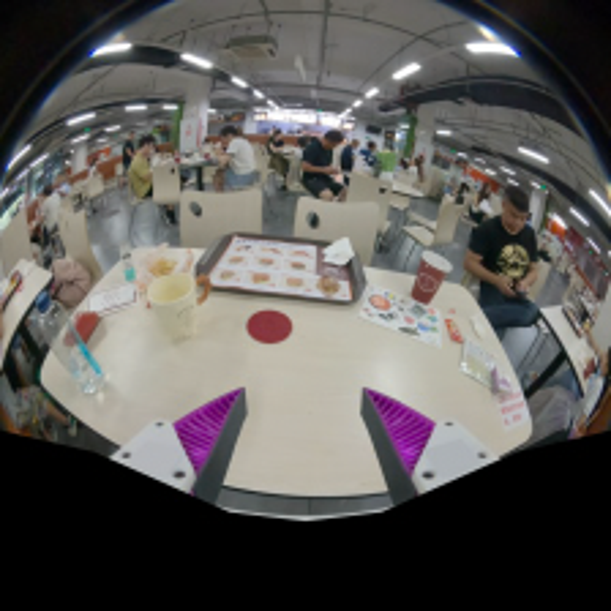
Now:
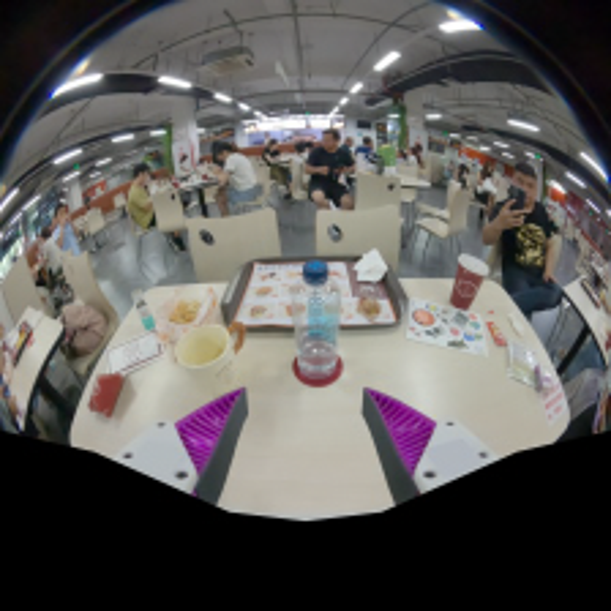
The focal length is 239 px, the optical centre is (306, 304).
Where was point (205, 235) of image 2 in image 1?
[195, 207]
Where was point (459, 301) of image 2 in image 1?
[420, 295]
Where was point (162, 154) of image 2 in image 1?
[170, 128]
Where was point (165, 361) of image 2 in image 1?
[138, 306]
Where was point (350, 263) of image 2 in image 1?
[321, 247]
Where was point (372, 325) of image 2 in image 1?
[327, 300]
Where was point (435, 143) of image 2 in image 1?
[440, 158]
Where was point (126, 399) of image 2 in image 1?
[99, 336]
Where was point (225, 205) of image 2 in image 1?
[221, 187]
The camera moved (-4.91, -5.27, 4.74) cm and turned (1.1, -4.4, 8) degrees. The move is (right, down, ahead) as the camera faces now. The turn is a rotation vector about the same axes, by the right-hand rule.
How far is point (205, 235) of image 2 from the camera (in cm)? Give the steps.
Match in image 1: (195, 207)
Lens distortion: too large to triangulate
Depth by eye ≈ 81.3 cm
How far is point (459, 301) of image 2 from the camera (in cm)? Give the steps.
Match in image 1: (420, 295)
Lens distortion: too large to triangulate
Depth by eye ≈ 51.2 cm
